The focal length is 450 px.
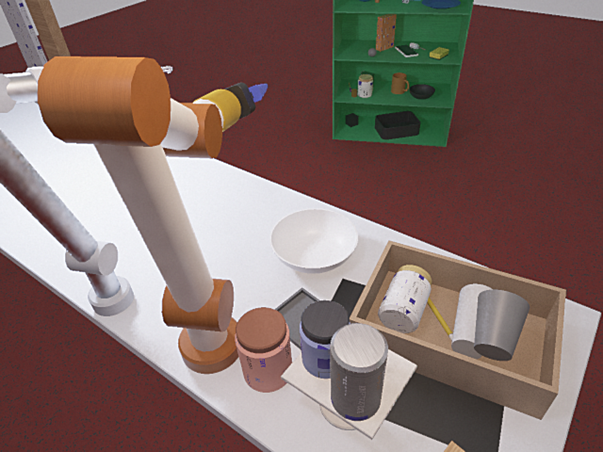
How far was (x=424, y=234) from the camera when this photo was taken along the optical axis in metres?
1.98

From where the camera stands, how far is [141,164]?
0.45 meters

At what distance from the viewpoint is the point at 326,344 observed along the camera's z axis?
565 millimetres

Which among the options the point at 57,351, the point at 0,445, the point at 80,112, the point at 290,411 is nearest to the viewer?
the point at 80,112

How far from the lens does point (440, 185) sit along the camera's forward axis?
223.9 centimetres

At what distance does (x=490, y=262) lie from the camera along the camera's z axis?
183.6 cm

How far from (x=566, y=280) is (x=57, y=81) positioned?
186.6 centimetres

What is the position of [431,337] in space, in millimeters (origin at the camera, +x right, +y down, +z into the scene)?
(221, 189, 766)

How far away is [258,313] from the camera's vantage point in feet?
2.21

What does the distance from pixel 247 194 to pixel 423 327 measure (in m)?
0.53

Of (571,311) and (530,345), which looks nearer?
(530,345)

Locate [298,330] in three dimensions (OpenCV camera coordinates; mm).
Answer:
(-6, 182, 789)

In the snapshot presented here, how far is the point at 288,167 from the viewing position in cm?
242.4

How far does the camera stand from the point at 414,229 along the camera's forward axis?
6.583 ft

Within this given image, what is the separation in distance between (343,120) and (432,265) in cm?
208.4

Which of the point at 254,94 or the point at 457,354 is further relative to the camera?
the point at 254,94

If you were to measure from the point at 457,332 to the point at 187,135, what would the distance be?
1.651ft
